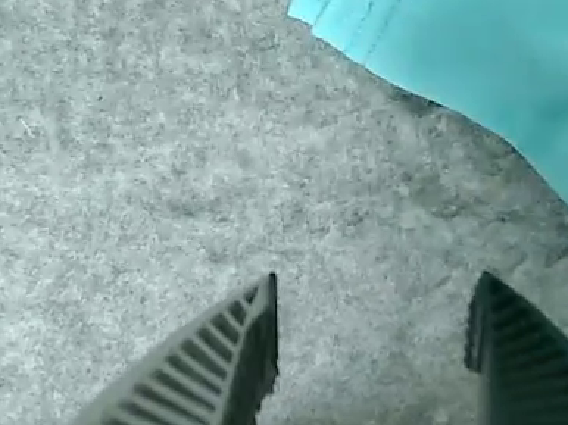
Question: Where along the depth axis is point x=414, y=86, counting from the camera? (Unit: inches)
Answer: 7.2 inches

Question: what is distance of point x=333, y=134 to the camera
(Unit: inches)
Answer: 7.5 inches

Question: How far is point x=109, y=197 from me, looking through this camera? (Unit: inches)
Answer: 7.7 inches

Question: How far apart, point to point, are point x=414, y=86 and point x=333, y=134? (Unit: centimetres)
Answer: 2.7 centimetres

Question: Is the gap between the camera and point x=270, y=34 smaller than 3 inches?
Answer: No

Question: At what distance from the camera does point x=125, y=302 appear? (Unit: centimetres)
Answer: 20.8 centimetres

